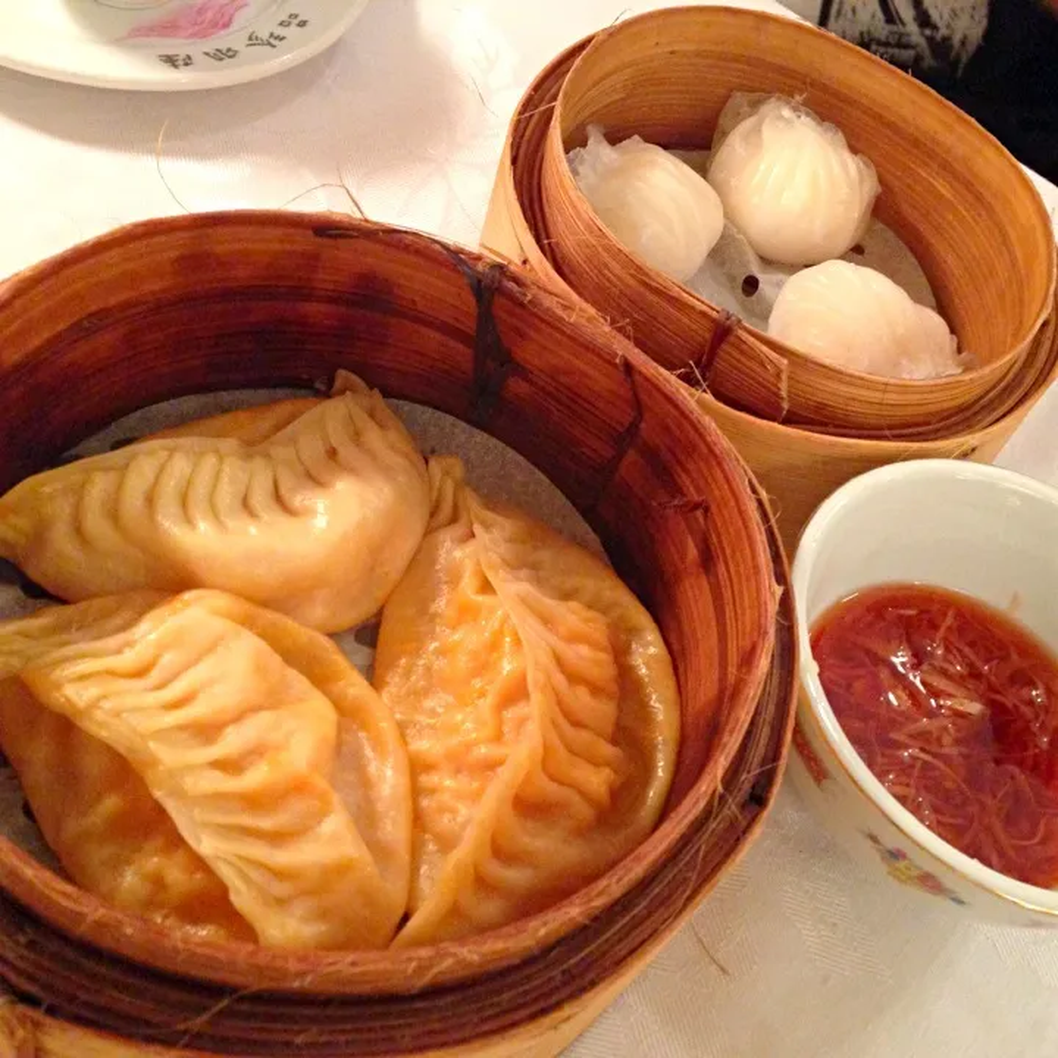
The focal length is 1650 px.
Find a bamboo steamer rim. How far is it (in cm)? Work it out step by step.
Position in the image: (701, 304)
Edges: (556, 62), (1027, 353)
Size in pixels = √((1027 - 556)² + (353 - 62)²) = 554 px
True size ≈ 13.4 cm
Distance from the camera = focal length · true size / size in pixels = 1650 · 13.4 / 554 = 39.9 cm
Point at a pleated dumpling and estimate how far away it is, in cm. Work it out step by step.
Position in the image: (520, 714)
Edges: (454, 463), (529, 913)
Size in pixels = √((529 - 454)² + (913 - 463)²) = 456 px
True size ≈ 9.9 cm
Distance from the camera = focal length · true size / size in pixels = 1650 · 9.9 / 456 = 35.8 cm
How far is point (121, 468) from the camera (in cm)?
36.4
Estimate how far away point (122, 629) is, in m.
0.34
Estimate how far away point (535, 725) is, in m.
0.35
